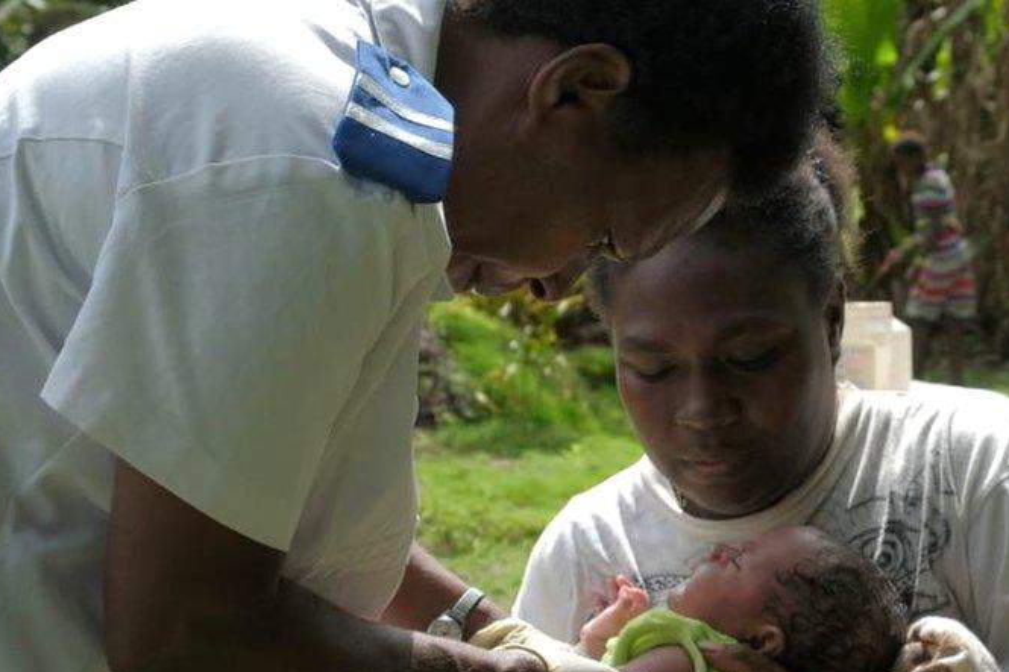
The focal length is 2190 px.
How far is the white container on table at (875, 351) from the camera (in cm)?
408.6
